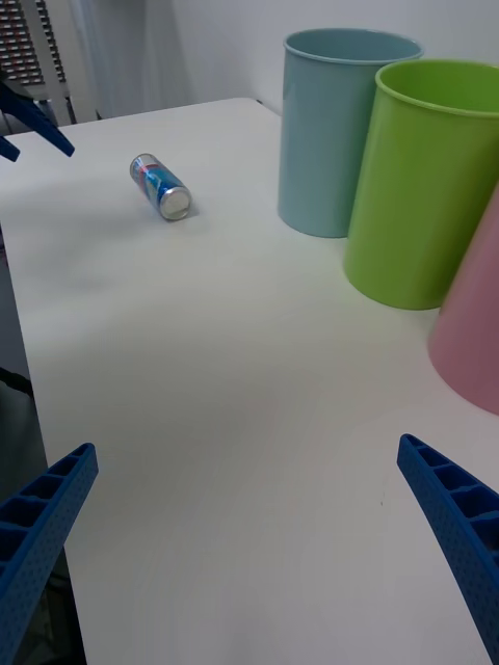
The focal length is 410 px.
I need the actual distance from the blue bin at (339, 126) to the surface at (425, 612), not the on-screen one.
My estimate is 465 millimeters.
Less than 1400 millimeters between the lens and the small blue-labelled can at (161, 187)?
yes
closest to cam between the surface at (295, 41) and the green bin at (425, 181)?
That would be the green bin at (425, 181).
